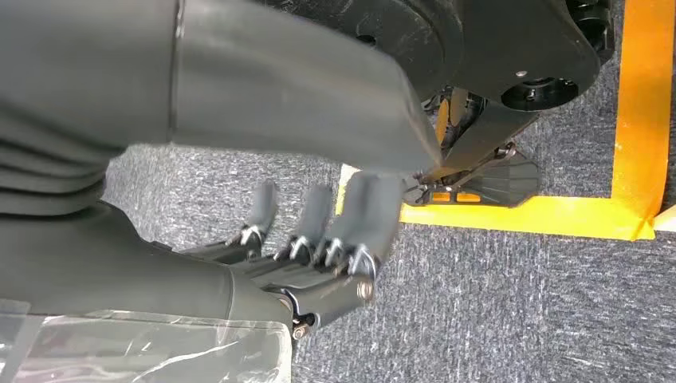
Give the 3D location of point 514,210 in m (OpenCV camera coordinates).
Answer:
(0.369, 0.029, 0.708)

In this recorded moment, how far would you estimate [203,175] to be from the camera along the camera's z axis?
42.95 inches

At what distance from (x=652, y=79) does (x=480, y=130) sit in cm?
52.6

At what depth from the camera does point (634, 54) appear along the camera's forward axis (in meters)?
0.67

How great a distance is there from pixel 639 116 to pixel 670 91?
0.06 meters

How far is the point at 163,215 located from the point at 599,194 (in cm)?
118.4

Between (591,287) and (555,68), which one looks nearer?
(555,68)

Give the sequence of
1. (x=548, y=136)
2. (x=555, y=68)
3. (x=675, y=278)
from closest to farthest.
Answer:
(x=555, y=68) → (x=675, y=278) → (x=548, y=136)

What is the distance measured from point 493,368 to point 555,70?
2.002 feet

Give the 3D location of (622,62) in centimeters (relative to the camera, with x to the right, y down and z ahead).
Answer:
(56.7, -26.4, 67.2)

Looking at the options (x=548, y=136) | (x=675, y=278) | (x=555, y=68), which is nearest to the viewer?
(x=555, y=68)

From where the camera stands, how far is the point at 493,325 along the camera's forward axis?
678mm

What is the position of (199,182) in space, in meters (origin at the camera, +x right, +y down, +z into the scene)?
(-0.436, -0.044, 1.091)

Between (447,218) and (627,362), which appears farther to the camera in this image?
(447,218)

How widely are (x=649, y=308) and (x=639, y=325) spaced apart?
0.110 feet

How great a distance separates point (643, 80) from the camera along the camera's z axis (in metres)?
0.65

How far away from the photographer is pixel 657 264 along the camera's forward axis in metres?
0.58

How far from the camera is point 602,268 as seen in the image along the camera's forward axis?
612 mm

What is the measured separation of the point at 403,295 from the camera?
0.78 meters

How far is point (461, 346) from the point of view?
0.70 m

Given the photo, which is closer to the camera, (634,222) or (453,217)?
(634,222)

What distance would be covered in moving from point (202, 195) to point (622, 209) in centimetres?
104.2

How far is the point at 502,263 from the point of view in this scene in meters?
0.70
